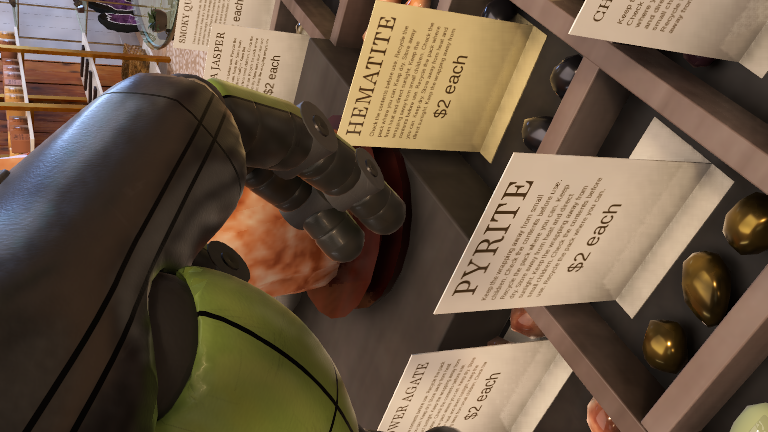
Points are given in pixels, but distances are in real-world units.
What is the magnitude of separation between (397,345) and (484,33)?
0.200 m

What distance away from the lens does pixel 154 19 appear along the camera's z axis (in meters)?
2.352

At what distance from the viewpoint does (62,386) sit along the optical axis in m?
0.075

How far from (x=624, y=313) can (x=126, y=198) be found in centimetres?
29.3

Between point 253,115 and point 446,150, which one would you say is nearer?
point 253,115

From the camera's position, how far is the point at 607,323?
35.0cm

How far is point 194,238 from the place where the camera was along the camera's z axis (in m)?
0.111

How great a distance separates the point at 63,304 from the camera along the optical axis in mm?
80

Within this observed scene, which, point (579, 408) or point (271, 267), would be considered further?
point (271, 267)

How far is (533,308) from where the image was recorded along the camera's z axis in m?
0.352

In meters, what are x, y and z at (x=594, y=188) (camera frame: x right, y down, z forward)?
(0.085, -0.011, 0.276)

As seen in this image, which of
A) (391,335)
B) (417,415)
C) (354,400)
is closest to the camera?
(417,415)

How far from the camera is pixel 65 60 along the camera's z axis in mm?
4618

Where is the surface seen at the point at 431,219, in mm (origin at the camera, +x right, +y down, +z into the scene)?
(28, 2, 400)

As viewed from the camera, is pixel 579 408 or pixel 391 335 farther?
pixel 391 335

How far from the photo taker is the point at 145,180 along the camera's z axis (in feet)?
0.341

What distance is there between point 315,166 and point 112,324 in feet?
0.344

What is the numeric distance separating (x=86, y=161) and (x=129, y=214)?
0.013 meters

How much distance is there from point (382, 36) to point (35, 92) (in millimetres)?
4432

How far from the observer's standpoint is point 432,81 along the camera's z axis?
0.383 meters

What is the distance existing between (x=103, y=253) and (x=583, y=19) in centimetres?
19.7

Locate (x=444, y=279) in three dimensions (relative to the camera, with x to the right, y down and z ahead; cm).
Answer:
(3.5, 3.6, 39.1)

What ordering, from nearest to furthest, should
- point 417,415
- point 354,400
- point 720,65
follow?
point 720,65, point 417,415, point 354,400
